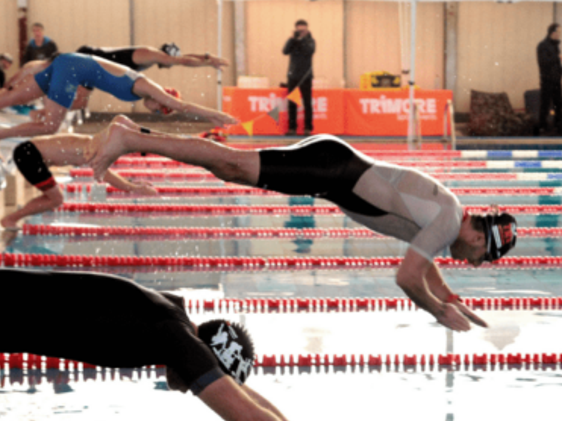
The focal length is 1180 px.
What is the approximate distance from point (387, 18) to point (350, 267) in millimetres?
15768

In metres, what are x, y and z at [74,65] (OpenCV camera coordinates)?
(-1.49, -1.05, 8.69)

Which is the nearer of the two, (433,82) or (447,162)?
(447,162)

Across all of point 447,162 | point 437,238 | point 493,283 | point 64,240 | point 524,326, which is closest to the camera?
point 437,238

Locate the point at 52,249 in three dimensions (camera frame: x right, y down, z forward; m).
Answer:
(-1.66, 0.28, 8.70)

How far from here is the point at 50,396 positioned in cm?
517

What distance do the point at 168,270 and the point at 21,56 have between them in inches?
530

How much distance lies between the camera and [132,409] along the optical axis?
4.97 m

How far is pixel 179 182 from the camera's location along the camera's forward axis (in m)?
13.4

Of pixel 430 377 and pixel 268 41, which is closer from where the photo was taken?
pixel 430 377

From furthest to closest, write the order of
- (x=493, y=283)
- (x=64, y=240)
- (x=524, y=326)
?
(x=64, y=240) > (x=493, y=283) > (x=524, y=326)

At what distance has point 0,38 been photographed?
22912mm

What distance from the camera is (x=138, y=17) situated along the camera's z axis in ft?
76.6

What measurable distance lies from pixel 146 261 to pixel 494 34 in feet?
53.3

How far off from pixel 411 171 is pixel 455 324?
70 centimetres

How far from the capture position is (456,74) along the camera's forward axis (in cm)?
2335

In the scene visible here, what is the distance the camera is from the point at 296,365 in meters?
5.65

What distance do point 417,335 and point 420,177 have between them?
1600 mm

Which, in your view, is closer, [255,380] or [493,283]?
[255,380]

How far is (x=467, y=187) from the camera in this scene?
41.5 feet

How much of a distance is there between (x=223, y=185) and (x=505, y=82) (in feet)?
37.0

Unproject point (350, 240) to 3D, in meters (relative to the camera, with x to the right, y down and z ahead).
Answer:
(0.57, 0.24, 9.61)

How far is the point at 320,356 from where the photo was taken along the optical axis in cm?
572
